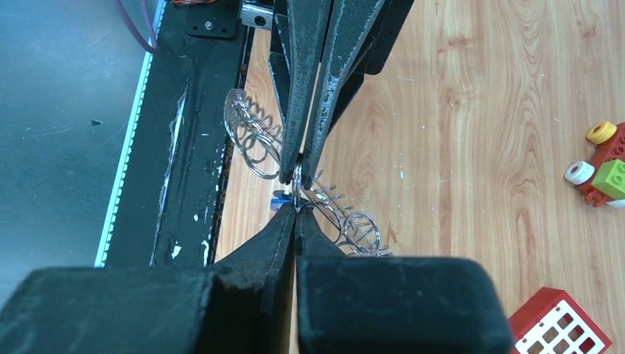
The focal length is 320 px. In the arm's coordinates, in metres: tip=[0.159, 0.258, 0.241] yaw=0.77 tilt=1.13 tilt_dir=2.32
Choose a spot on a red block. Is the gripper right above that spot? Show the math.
Red block: pixel (564, 324)
Going straight down, the gripper lands at: (298, 239)
Error right in the image ≈ 0.271 m
Error up in the image ≈ -0.090 m
Image right, in the arm's axes = (cos(yaw), sin(yaw)) = (cos(0.77), sin(0.77)) = (0.718, 0.696)
Image up, in the arm's axes = (-sin(yaw), cos(yaw)) = (-0.696, 0.718)
Move = error right · image right + error up · image up = 0.271 · (0.718, 0.696) + (-0.090) · (-0.696, 0.718) = (0.257, 0.124) m
Target = tip + move = (0.159, 0.258) + (0.257, 0.124) = (0.416, 0.382) m
Length of the move = √(0.257² + 0.124²) = 0.285 m
Lined up (within 0.02 m)? 0.285 ≥ 0.02, so no
